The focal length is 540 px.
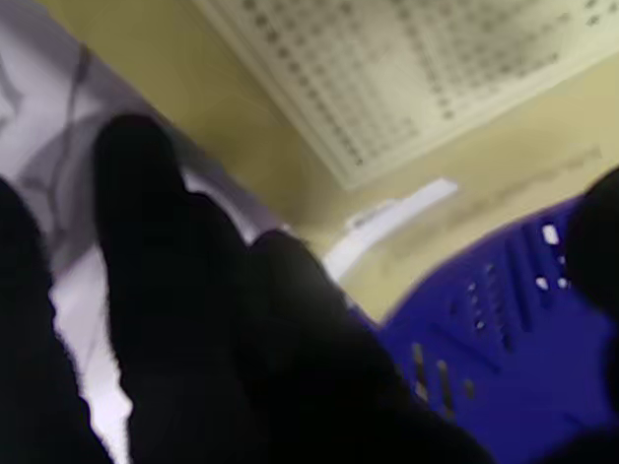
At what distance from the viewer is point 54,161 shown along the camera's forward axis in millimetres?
104

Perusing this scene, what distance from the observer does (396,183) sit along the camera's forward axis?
141mm

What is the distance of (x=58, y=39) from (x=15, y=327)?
0.052 m

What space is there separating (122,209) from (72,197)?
0.016m

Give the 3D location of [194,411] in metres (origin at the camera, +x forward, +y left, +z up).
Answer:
(0.081, 0.018, -0.028)

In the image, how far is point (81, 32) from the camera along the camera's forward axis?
96 millimetres

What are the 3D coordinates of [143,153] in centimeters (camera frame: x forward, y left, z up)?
(10.4, 3.2, 1.5)

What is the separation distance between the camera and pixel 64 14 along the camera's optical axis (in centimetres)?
9.3

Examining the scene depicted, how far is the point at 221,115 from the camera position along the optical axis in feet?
0.378

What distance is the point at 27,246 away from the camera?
0.097 metres

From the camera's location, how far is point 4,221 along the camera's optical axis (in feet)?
0.309

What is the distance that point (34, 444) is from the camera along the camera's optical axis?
3.23 inches

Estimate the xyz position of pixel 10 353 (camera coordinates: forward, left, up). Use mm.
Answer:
(87, 50, -20)

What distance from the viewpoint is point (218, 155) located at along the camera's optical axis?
0.121m

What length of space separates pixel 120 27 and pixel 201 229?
3.9cm

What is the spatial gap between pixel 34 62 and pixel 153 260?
41mm

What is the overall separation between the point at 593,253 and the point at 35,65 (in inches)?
4.04
